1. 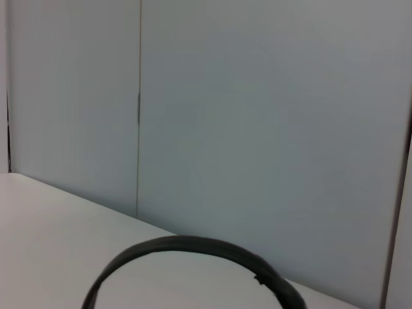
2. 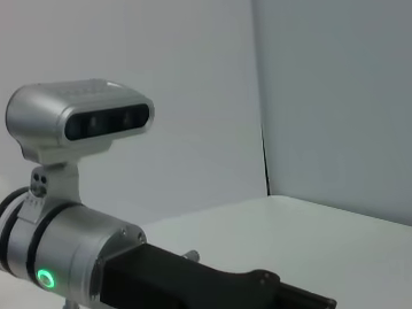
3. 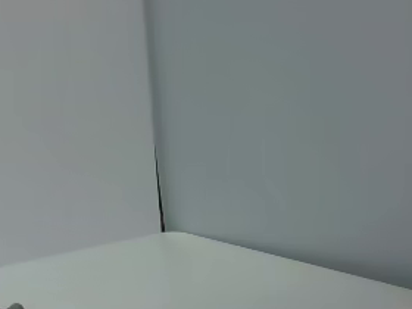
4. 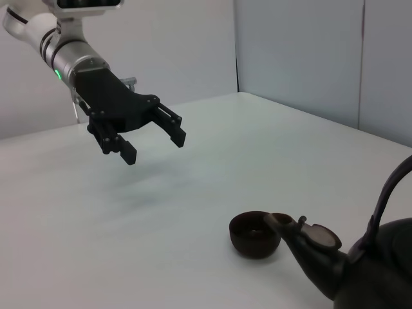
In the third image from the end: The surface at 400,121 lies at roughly thirty-one inches from the camera.
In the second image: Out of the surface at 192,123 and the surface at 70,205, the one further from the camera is the surface at 192,123.
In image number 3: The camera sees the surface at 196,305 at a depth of twenty-nine inches.
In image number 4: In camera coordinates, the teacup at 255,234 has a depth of fifteen inches.
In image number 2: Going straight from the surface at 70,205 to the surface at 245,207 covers twenty-one inches.
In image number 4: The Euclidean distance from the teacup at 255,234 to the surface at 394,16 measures sixteen inches.
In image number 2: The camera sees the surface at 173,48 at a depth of thirty-seven inches.
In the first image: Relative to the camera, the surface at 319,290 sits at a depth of eighteen inches.
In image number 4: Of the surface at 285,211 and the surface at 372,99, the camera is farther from the surface at 372,99.
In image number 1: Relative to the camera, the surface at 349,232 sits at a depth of seventeen inches.
